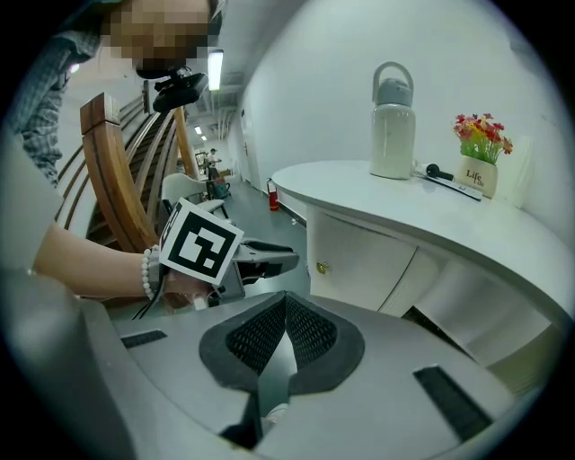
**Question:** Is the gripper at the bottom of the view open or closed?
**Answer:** The gripper is open, with a gap between its two dark textured fingers.

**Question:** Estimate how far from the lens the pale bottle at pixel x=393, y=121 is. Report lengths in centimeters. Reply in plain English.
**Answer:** Relative to the camera, the pale bottle at pixel x=393, y=121 sits at a depth of 15.2 cm.

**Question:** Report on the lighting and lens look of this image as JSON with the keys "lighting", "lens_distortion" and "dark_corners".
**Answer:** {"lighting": "bright indoor ceiling lights", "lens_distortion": "strong fisheye", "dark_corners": true}

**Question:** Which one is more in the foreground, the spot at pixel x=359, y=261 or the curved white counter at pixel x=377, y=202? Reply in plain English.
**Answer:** Out of the spot at pixel x=359, y=261 and the curved white counter at pixel x=377, y=202, closest to the camera is the curved white counter.

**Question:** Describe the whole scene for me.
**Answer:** A gripper points into a long indoor corridor with white walls, beside a rounded white counter holding a pale bottle with a carrying handle and a small pot of colourful flowers. On the left, a person with a beaded bracelet is next to another gripper device bearing a black and white square marker, in front of a curved wooden structure. A red fire extinguisher stands further down the corridor.

